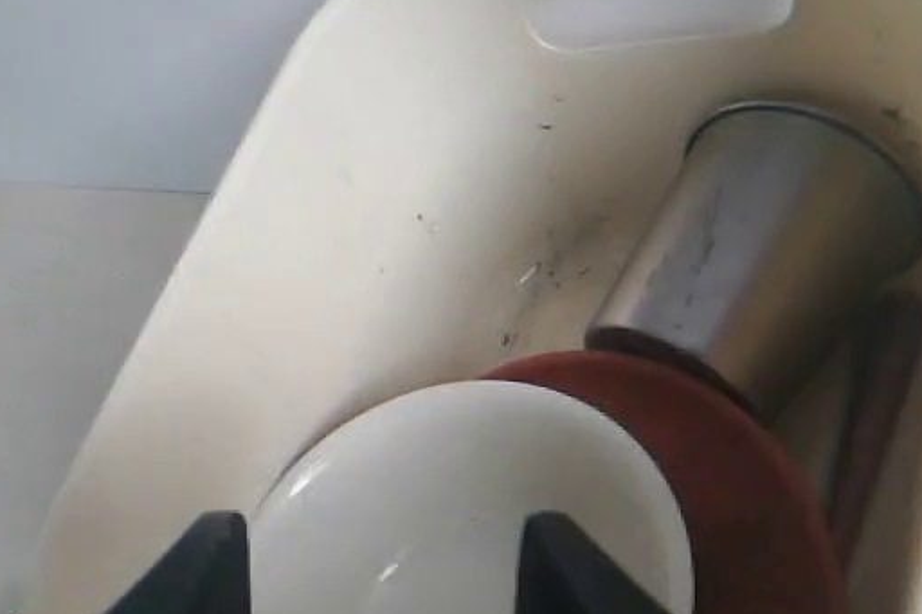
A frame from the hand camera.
fingertip move to the steel cup at pixel (762, 249) = 111 mm to the right, 6 mm up, 148 mm forward.
fingertip-to-pale bowl at pixel (490, 454) lateral offset = 32 mm to the right.
the brown plate at pixel (762, 494) side relative to gripper (left/right) = Right.
TCP advance needed to reach the pale bowl at pixel (490, 454) = 129 mm.
approach-axis distance from the jaw tips to the brown plate at pixel (762, 494) = 94 mm.
